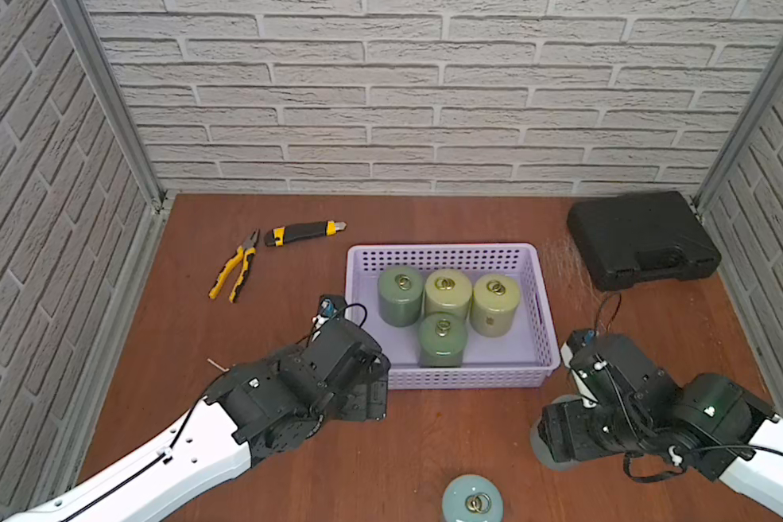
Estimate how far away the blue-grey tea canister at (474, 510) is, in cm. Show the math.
Endpoints: (443, 510), (505, 510)
Physical size ≈ 8.1 cm
Size in the image = 505 - 443 = 62 px
Focal length ≈ 580 px
Distance = focal length · physical size / size in the image = 580 · 8.1 / 62 = 75.8 cm
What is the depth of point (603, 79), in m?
1.050
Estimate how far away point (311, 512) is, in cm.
83.7
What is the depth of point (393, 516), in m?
0.832
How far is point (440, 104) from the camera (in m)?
1.093
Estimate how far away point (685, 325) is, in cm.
103.9
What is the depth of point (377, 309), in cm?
102.7
